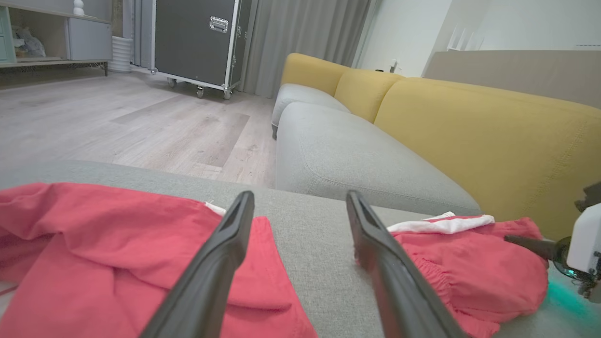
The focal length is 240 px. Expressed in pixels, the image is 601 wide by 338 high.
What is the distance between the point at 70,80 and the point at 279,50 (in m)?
2.271

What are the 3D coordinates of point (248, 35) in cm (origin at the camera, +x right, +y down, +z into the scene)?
(-67.3, -172.0, 309.0)

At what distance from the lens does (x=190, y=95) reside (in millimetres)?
2388

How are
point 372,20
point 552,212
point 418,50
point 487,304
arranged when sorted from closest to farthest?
point 487,304
point 552,212
point 418,50
point 372,20

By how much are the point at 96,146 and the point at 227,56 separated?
4.995ft

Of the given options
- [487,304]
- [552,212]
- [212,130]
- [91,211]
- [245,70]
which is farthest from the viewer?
[245,70]

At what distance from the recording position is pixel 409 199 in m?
0.606

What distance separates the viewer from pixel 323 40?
3.228 metres

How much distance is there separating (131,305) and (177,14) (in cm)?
257.4

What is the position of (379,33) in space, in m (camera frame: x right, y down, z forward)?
(0.868, -1.483, 2.625)

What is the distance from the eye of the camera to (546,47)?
114.9cm

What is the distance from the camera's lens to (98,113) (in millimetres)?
1392

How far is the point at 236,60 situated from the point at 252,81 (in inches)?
32.16

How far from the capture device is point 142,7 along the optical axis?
2.811 m

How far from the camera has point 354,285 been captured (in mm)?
218

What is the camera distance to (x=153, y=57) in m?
2.164

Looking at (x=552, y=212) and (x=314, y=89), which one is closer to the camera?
(x=552, y=212)

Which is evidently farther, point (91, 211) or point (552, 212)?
point (552, 212)

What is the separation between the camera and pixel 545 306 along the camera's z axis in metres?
0.253

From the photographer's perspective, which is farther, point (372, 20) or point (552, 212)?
point (372, 20)

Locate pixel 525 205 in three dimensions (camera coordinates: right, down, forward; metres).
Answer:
(0.609, 0.099, 0.615)

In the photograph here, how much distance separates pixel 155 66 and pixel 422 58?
229.5 cm

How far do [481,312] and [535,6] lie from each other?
73.11 inches
